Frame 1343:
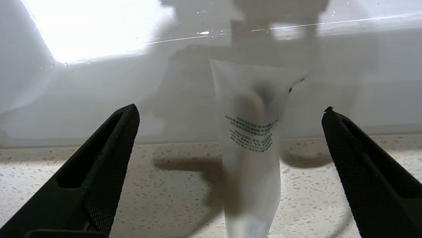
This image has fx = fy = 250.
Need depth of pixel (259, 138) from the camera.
roughly 0.111 m

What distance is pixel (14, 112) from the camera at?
roughly 0.206 m

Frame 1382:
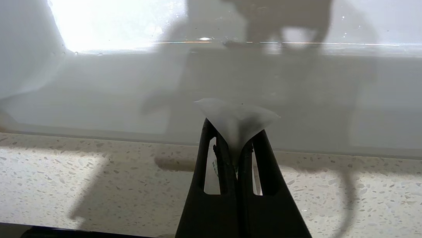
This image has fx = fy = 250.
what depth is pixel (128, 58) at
roughly 0.235 m

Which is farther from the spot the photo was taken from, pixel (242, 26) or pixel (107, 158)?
pixel (242, 26)

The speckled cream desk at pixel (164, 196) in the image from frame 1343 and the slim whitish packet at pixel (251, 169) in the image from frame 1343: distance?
roughly 0.088 m

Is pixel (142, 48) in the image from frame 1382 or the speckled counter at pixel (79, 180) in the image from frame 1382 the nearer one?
the speckled counter at pixel (79, 180) in the image from frame 1382

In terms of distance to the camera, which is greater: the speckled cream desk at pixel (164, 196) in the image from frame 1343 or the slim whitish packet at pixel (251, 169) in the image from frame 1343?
the speckled cream desk

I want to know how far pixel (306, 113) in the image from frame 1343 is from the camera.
roughly 0.165 m

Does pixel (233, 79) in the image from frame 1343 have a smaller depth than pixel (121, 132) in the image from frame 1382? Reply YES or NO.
YES

